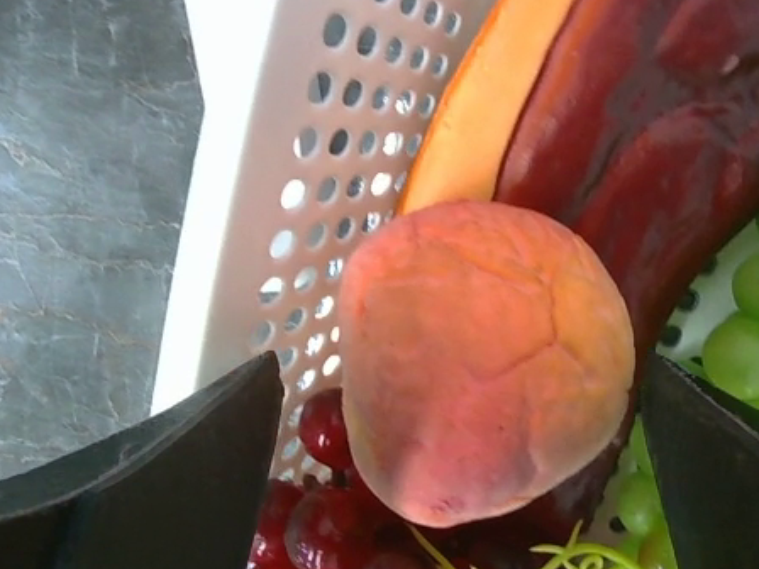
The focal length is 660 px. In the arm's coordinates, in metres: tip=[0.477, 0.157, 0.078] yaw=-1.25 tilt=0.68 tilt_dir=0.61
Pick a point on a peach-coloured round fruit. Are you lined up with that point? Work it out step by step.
Peach-coloured round fruit: at (488, 331)
Where the gripper would land if it went straight down: (459, 373)
Error right in the picture ~ 0.013 m
Error up in the picture ~ 0.019 m
Picture right, in the arm's axes = (cos(yaw), sin(yaw)) = (cos(-1.25), sin(-1.25)) = (0.315, -0.949)
Picture up, in the arm's axes = (-sin(yaw), cos(yaw)) = (0.949, 0.315)
Move = error right * picture right + error up * picture up = 0.013 * (0.315, -0.949) + 0.019 * (0.949, 0.315) = (0.022, -0.006) m
New position = tip + move = (0.477, 0.157) + (0.022, -0.006) = (0.499, 0.151) m
Length of the move = sqrt(0.022**2 + (-0.006)**2) = 0.023 m
Lined up (within 0.02 m)? 0.023 >= 0.02, so no
